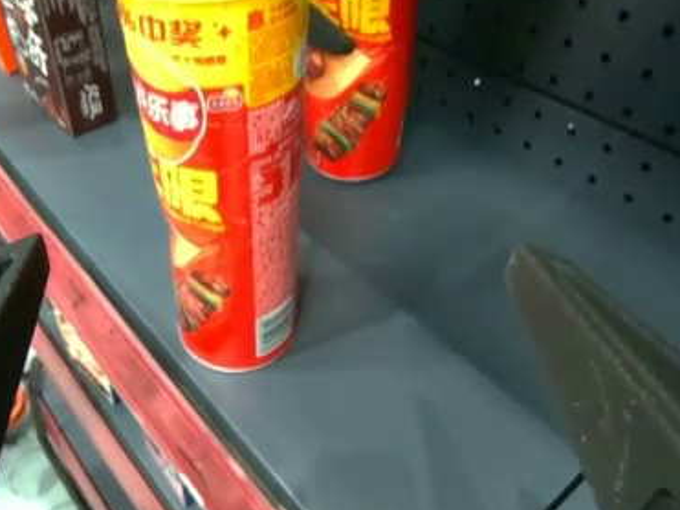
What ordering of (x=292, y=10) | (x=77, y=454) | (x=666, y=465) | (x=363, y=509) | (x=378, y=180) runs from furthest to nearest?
(x=77, y=454)
(x=378, y=180)
(x=363, y=509)
(x=292, y=10)
(x=666, y=465)

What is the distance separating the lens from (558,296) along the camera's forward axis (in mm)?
111

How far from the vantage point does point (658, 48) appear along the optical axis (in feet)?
1.235

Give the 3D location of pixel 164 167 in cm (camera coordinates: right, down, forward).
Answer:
(-7.2, -3.6, 24.2)

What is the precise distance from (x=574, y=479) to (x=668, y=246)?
0.182 meters

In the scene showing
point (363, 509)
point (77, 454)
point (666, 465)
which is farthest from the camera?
point (77, 454)

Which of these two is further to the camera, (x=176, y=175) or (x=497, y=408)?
(x=497, y=408)

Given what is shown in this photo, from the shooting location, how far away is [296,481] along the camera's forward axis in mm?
285

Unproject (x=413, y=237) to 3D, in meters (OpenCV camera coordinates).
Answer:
(0.046, -0.011, 0.404)

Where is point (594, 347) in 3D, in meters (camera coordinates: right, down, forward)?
(0.039, 0.015, 0.100)

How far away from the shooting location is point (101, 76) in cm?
45.9

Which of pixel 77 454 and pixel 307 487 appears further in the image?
pixel 77 454

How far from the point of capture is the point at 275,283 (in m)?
0.293

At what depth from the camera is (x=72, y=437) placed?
1.054 meters

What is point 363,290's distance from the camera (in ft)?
1.216

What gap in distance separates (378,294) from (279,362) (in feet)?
0.251

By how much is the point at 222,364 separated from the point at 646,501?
255mm

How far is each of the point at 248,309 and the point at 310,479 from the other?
87 millimetres

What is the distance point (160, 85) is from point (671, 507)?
0.192m

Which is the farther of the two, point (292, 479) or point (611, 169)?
point (611, 169)

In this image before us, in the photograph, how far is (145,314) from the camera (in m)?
0.350

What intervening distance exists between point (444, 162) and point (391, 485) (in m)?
0.249

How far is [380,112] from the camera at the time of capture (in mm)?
410
